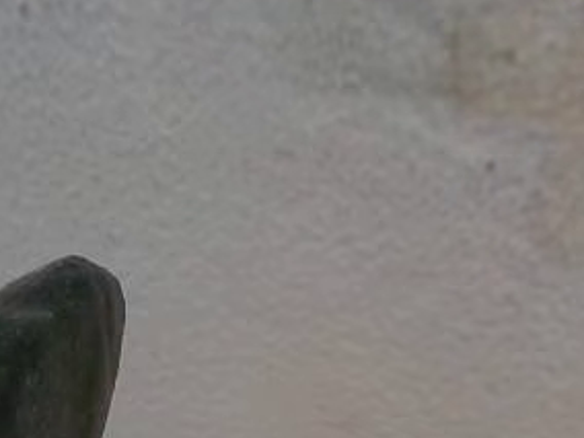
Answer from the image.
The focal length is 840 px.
- what is distance between the surface at (332, 389) and the surface at (70, 399)
Give it in centimetres.
- Around 10.8 cm, point to point.
- Find the depth of the surface at (70, 399). Give it in centimetres.
- That's 8.4 cm.
- Do you think the surface at (307, 278) or the surface at (389, 126) is closer to the camera?
- The surface at (389, 126) is nearer the lens.
- Determine whether the surface at (537, 64) is located at a distance greater than 20 cm from the camera.
- nope
